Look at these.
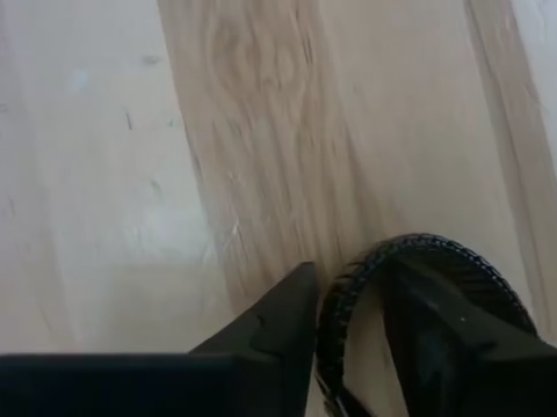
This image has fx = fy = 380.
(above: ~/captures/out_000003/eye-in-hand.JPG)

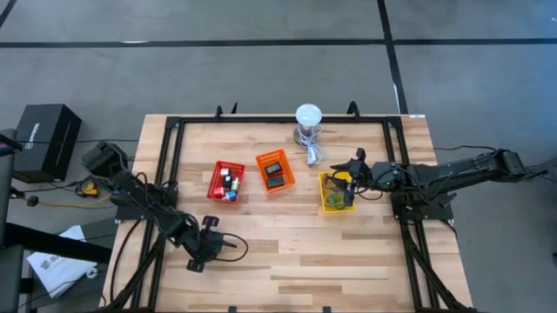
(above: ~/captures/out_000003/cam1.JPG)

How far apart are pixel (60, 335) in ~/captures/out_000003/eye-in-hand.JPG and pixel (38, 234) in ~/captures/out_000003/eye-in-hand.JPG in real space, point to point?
Somewhere around 3.0 centimetres.

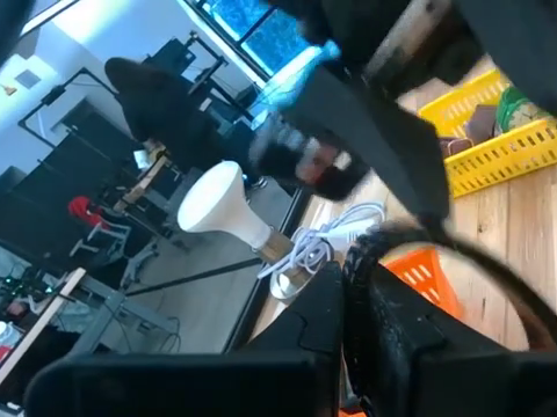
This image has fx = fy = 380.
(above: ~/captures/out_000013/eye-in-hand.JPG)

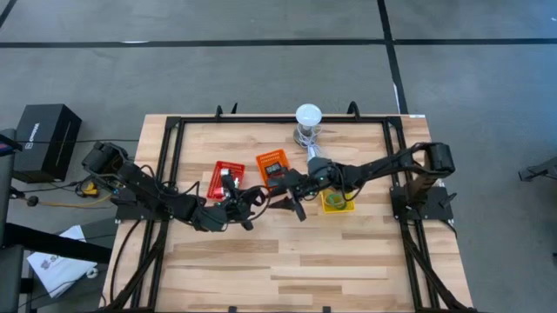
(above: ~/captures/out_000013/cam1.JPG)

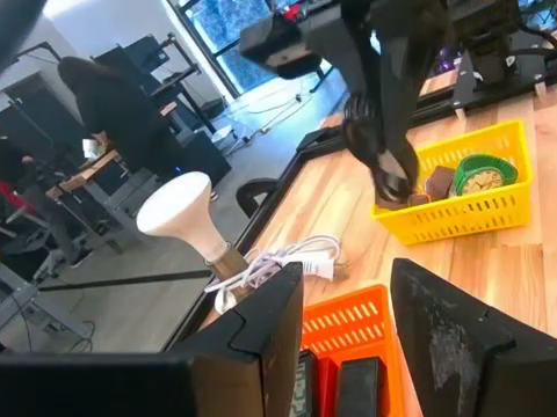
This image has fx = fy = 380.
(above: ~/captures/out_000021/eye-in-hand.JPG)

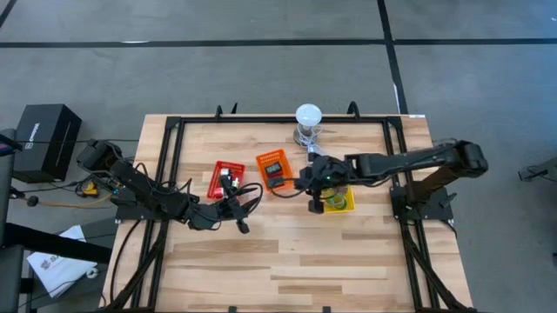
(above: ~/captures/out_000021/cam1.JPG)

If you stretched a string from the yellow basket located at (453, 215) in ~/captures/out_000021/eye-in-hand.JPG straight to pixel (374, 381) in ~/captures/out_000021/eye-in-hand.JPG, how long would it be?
Around 16.9 centimetres, point to point.

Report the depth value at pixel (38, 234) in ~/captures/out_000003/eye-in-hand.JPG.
11.4 centimetres or so.

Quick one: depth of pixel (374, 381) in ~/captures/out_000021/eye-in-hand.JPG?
Maybe 27.9 centimetres.

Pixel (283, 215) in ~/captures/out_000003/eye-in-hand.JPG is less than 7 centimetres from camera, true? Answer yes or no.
no

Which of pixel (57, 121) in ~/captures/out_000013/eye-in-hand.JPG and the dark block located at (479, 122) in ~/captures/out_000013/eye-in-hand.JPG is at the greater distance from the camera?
The farther one is pixel (57, 121) in ~/captures/out_000013/eye-in-hand.JPG.

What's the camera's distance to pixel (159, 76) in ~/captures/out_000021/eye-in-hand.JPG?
Depth: 413.7 centimetres.

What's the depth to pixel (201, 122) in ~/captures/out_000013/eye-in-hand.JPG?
I'd estimate 359.9 centimetres.

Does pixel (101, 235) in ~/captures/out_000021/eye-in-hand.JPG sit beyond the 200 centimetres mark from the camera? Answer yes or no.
yes

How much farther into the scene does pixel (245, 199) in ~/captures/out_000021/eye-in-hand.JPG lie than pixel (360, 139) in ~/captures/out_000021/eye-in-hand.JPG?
51.2 centimetres, approximately.

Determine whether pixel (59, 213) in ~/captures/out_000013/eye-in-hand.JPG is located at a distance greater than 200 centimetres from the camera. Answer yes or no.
yes

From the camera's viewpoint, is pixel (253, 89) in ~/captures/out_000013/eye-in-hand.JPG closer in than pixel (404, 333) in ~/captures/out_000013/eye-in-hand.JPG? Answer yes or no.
no

